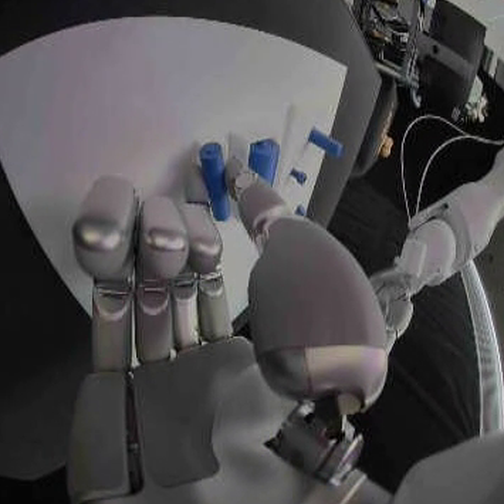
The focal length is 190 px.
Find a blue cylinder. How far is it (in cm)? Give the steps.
Pixel: (263, 159)
Edges: (248, 158), (278, 162)
Span in the image = √((278 - 248)² + (162 - 158)²) = 30 px
Actual span ≈ 2.5 cm
Depth = focal length × actual span / span in the image = 190 × 2.5 / 30 = 15.8 cm
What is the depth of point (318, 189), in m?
0.41
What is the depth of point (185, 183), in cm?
14.4
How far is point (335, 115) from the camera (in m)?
0.29
